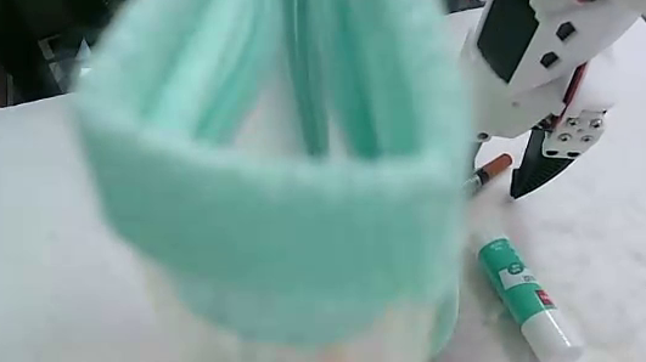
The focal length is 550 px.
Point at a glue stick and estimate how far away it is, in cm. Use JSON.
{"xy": [554, 341], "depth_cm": 25.0}
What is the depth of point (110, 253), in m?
0.321
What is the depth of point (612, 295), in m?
0.278
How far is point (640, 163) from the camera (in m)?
0.342
